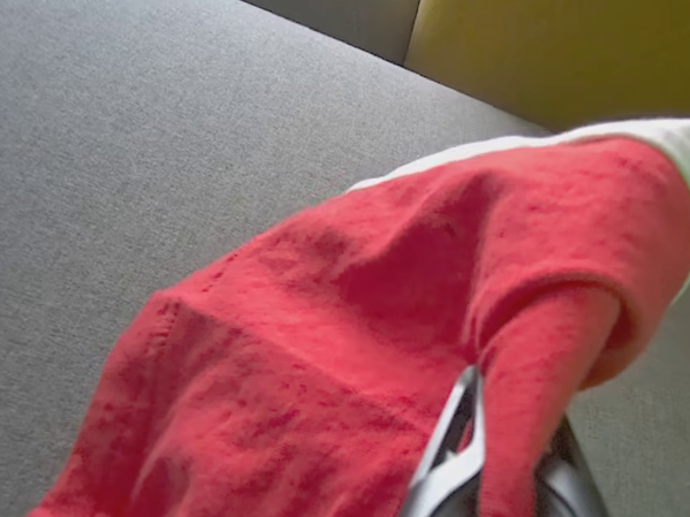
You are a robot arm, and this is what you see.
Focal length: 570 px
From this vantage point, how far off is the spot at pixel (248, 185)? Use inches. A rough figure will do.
12 in.
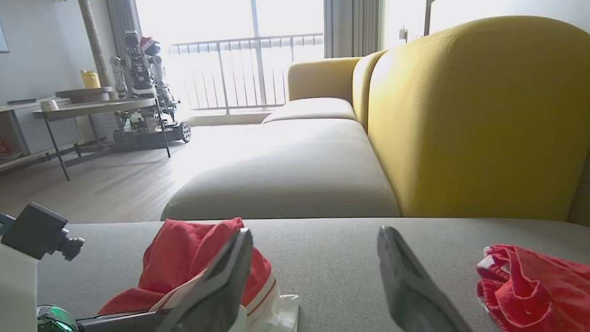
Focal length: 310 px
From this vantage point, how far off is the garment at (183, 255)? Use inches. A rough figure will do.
12 in.
